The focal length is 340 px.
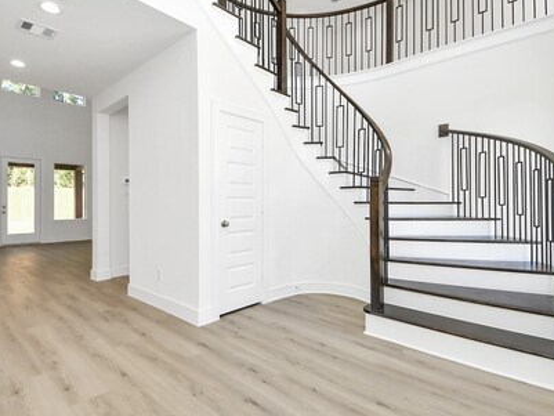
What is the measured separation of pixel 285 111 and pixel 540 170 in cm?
267

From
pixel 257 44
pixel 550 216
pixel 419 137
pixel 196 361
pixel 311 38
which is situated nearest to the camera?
pixel 196 361

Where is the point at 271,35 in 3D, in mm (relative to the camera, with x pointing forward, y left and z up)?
(4578, 84, 2354)

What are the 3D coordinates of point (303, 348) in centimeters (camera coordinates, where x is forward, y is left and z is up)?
(271, -20, -111)

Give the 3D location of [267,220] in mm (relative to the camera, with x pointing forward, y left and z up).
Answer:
(3894, 119, -139)

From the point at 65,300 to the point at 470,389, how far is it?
4.05 m

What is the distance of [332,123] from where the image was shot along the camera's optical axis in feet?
17.7

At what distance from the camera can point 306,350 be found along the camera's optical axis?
2.69 m

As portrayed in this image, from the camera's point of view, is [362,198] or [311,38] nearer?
[362,198]

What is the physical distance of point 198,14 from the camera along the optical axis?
3177mm

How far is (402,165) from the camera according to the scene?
5140 mm

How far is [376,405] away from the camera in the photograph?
198 centimetres

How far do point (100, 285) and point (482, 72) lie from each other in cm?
578

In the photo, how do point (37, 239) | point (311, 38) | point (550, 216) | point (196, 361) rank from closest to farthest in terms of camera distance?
point (196, 361) → point (550, 216) → point (311, 38) → point (37, 239)

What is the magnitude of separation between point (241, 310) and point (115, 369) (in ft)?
4.87

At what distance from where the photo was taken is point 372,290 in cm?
299

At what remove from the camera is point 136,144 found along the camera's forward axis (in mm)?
4034

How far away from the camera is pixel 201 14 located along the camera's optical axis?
10.5 ft

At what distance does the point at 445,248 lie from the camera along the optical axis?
3.31m

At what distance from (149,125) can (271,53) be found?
6.36 feet

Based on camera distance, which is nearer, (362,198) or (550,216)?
(550,216)

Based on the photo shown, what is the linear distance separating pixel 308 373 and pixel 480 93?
4095mm

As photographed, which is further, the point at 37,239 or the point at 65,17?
the point at 37,239
